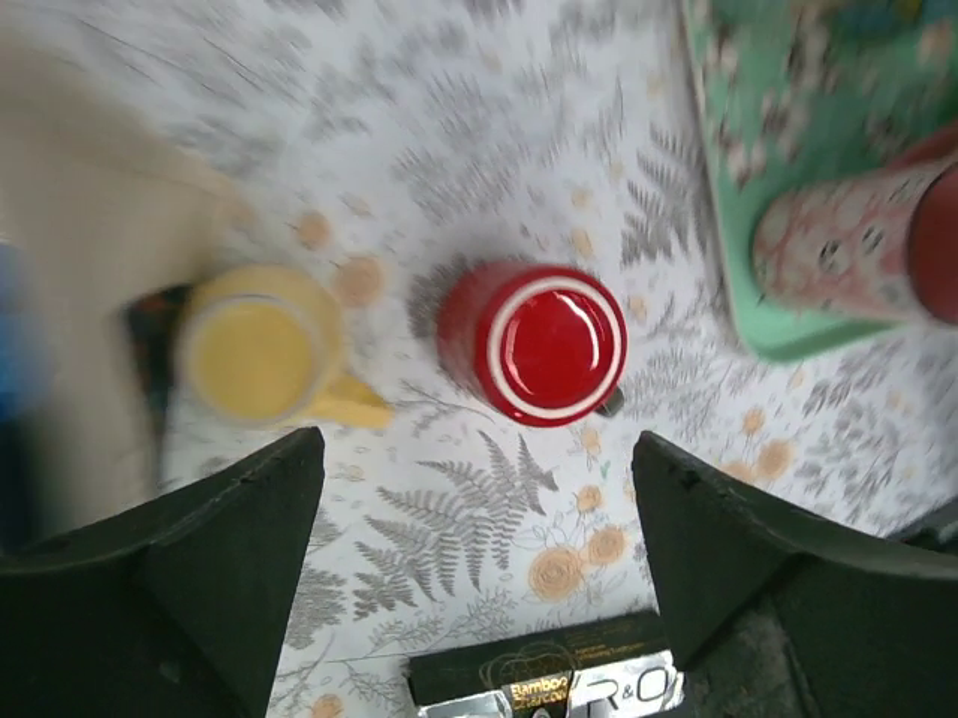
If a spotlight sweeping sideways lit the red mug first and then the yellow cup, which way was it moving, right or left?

Left.

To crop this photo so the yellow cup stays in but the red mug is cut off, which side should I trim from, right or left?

Right.

